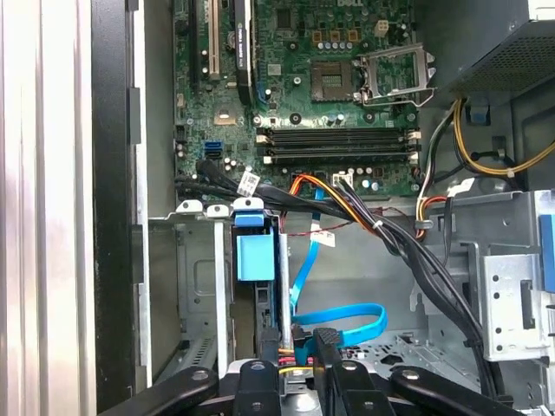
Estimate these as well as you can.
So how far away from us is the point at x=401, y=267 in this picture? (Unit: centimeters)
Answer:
~36.0 centimeters
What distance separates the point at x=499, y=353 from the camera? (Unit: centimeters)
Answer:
~19.6 centimeters
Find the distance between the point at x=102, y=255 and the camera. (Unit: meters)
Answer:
~0.179 meters
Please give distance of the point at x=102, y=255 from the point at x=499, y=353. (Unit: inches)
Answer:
~8.9 inches
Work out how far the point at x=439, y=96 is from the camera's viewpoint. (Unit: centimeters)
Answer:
~33.1 centimeters
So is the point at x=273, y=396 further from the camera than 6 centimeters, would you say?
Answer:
yes
